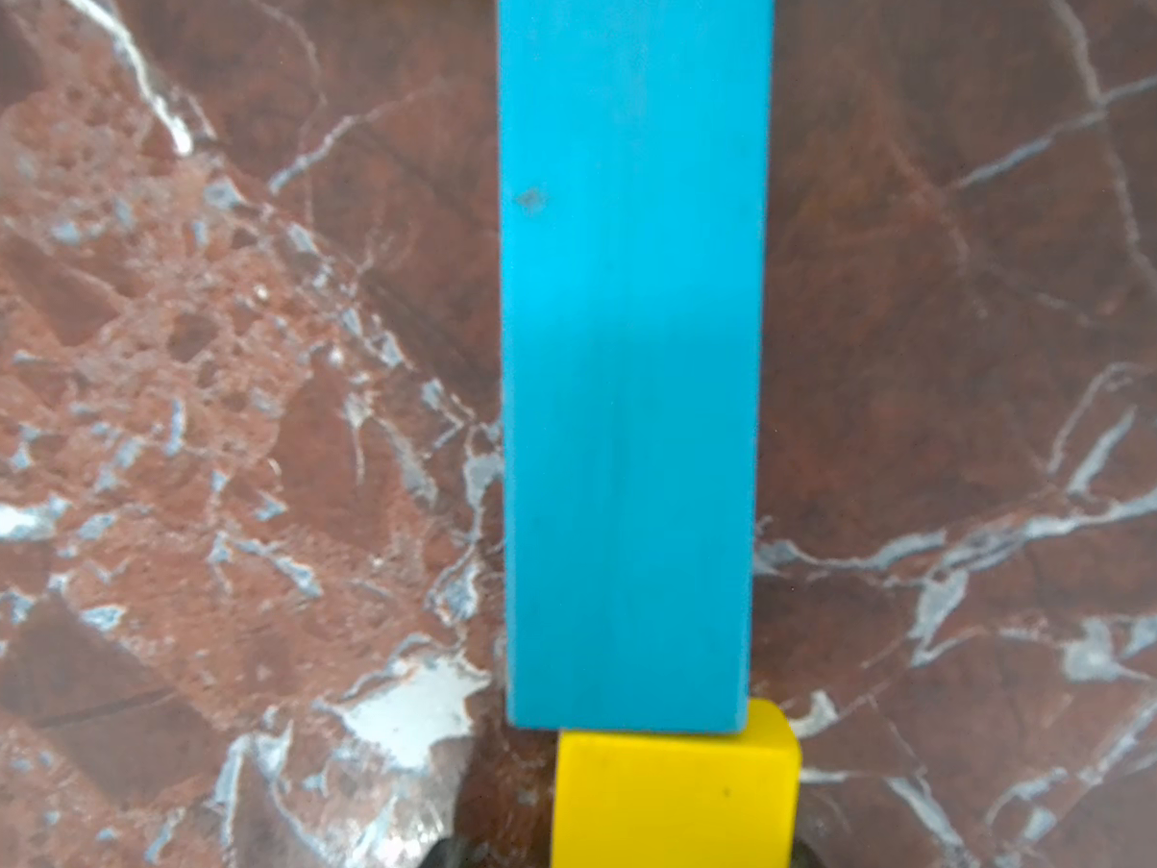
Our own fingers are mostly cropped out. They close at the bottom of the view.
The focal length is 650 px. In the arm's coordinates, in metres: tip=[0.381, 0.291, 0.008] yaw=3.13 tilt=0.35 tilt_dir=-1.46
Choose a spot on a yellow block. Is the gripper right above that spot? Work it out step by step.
Yellow block: at (675, 810)
Going straight down, the gripper lands at: (618, 864)
Error right in the picture ≈ 0.007 m
Error up in the picture ≈ 0.016 m
Picture right, in the arm's axes = (cos(yaw), sin(yaw)) = (cos(3.13), sin(3.13)) = (-1.000, 0.012)
Picture up, in the arm's axes = (-sin(yaw), cos(yaw)) = (-0.012, -1.000)
Move = error right × picture right + error up × picture up = 0.007 × (-1.000, 0.012) + 0.016 × (-0.012, -1.000) = (-0.007, -0.016) m
New position = tip + move = (0.381, 0.291) + (-0.007, -0.016) = (0.374, 0.275) m
Distance to move = √((-0.007)² + (-0.016)²) = 0.017 m
Lined up (within 0.02 m)? 0.017 < 0.02, so yes
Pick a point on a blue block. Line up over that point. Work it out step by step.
Blue block: at (636, 1)
Going straight down, the gripper lands at: (618, 864)
Error right in the picture ≈ 0.002 m
Error up in the picture ≈ 0.101 m
Picture right, in the arm's axes = (cos(yaw), sin(yaw)) = (cos(3.13), sin(3.13)) = (-1.000, 0.012)
Picture up, in the arm's axes = (-sin(yaw), cos(yaw)) = (-0.012, -1.000)
Move = error right × picture right + error up × picture up = 0.002 × (-1.000, 0.012) + 0.101 × (-0.012, -1.000) = (-0.003, -0.101) m
New position = tip + move = (0.381, 0.291) + (-0.003, -0.101) = (0.378, 0.190) m
Distance to move = √((-0.003)² + (-0.101)²) = 0.101 m
Lined up before moving (within 0.02 m)? 0.101 ≥ 0.02, so no
